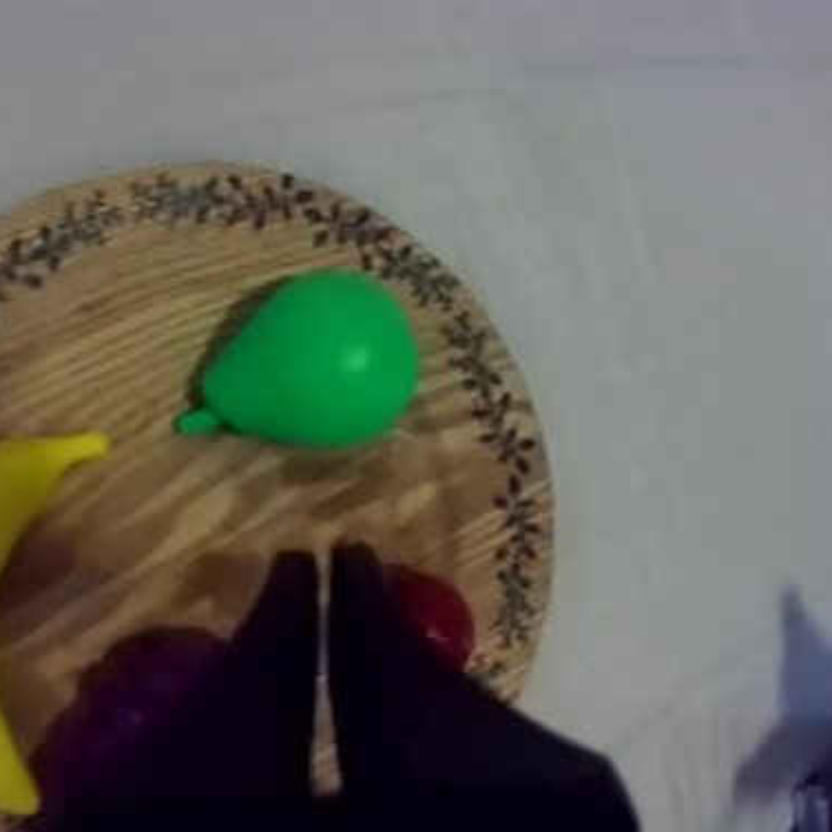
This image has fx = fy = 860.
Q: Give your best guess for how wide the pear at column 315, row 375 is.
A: I'd estimate 78mm.
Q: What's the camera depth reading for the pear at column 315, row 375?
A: About 327mm from the camera.
